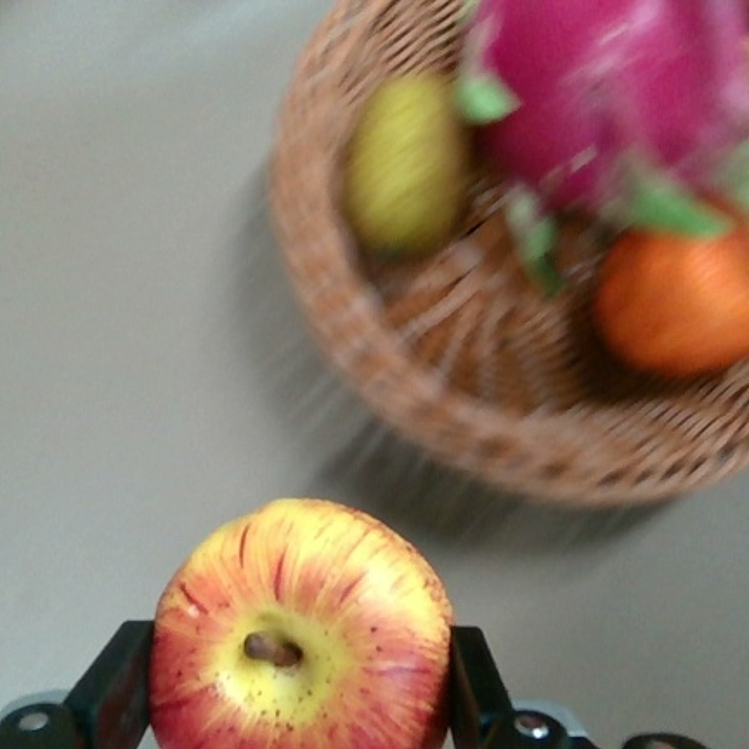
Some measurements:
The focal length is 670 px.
check: width of the green fruit seen at 410,143 < 0.098 m? Write 1 for yes and 0 for no. 1
How much distance separates the camera from the green fruit seen at 410,143, in metres? Answer in a sentence. Its depth is about 0.245 m.
